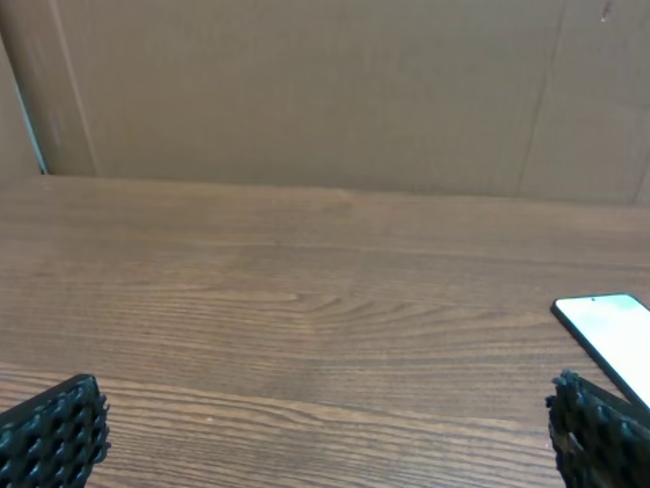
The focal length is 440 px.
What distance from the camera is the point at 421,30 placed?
525mm

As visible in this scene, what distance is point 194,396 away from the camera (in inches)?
12.05

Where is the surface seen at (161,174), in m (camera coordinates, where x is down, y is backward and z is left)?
(-0.111, -0.692, 0.259)

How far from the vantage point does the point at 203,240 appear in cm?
49.9

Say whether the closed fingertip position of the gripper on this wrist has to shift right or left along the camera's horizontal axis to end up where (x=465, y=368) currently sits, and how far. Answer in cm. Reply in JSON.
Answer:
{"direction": "right", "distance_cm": 10.7}

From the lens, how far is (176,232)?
0.516 m

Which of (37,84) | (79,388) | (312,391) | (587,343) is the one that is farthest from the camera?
(37,84)

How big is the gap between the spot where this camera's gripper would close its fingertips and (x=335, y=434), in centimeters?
20.5

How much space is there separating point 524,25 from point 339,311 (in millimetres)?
393

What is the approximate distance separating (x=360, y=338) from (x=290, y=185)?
351mm

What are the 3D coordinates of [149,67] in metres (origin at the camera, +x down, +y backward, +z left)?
(-0.249, -0.613, 0.248)

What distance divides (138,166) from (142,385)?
47.3 cm

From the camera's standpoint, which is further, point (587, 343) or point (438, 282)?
point (438, 282)

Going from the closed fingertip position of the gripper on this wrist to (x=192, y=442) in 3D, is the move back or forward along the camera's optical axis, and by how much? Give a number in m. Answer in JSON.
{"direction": "forward", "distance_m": 0.179}

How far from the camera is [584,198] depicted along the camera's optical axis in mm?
590

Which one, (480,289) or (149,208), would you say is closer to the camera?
(480,289)

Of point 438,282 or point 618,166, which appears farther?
point 618,166

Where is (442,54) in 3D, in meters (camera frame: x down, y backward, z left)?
(-0.229, -0.534, -0.141)

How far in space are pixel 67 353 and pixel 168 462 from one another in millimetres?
144

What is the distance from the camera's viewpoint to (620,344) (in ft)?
1.110

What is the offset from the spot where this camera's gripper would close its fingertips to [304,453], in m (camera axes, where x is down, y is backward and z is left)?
(0.094, -0.173, 0.010)

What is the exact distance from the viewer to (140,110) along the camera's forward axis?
64.8 centimetres

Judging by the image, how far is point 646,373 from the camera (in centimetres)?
31.4

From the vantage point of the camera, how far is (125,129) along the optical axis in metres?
0.670

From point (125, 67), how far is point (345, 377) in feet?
1.808

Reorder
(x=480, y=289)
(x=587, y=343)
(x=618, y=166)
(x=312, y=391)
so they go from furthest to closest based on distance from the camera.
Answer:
(x=618, y=166) > (x=480, y=289) > (x=587, y=343) > (x=312, y=391)
